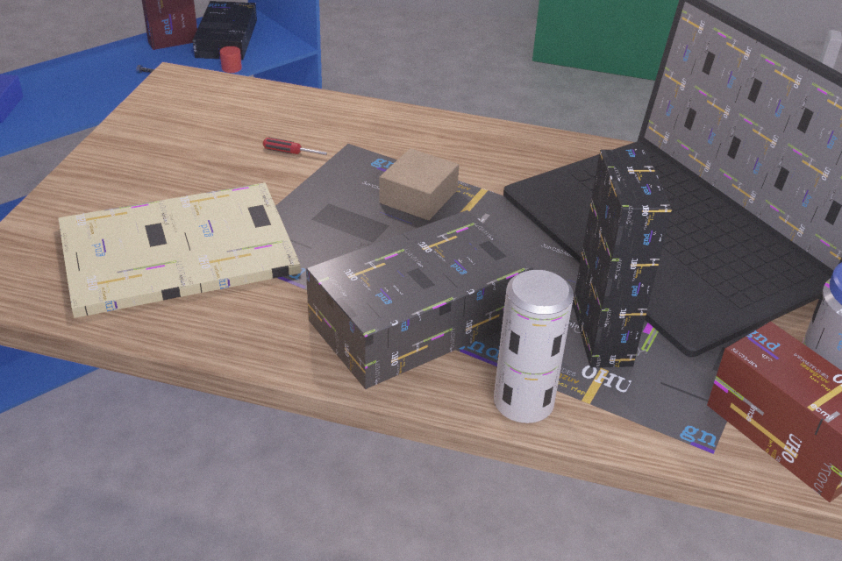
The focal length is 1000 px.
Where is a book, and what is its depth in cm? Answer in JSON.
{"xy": [174, 248], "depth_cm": 100.5}
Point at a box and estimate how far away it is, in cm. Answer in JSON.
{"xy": [412, 296], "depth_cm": 88.0}
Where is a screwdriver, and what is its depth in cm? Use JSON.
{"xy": [287, 146], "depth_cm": 115.9}
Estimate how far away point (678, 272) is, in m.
1.004
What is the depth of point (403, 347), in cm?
87.6
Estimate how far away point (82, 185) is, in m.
1.104
